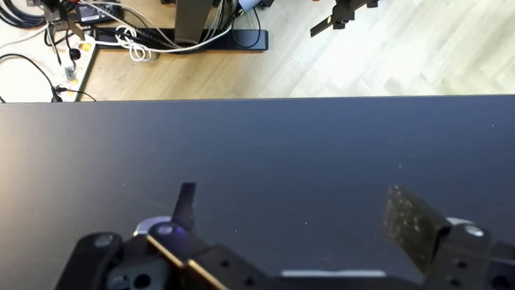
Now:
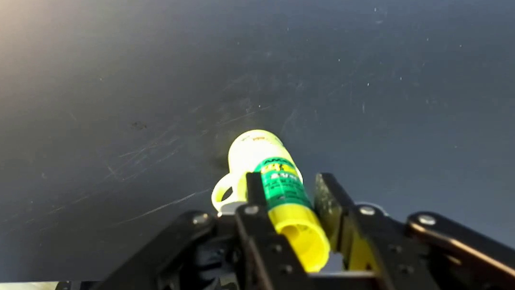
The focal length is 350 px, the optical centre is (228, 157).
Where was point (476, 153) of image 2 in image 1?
out of view
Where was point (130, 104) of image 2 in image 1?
out of view
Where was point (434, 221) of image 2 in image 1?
on the gripper
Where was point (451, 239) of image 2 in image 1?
on the gripper
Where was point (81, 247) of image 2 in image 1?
out of view
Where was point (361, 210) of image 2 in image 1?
on the gripper
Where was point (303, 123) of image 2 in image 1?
out of view
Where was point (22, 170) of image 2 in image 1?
out of view
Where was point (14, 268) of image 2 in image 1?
out of view
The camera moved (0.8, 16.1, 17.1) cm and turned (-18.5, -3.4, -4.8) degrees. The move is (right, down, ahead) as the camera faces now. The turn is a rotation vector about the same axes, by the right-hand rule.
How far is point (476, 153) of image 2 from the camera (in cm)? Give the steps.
Same point in image 1: out of view, so can't triangulate
Depth ≈ 54.6 cm
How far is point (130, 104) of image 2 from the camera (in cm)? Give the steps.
Same point in image 1: out of view, so can't triangulate
Depth ≈ 47.0 cm
